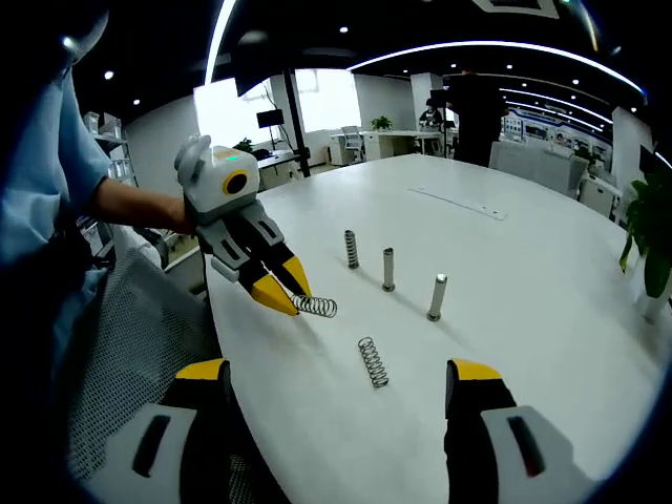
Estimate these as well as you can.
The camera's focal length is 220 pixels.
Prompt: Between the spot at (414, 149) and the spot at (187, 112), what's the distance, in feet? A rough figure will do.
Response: 15 feet.

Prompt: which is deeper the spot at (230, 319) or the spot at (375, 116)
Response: The spot at (375, 116).

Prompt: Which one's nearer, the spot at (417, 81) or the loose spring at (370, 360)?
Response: The loose spring at (370, 360).

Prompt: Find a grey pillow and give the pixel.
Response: I don't see a grey pillow.

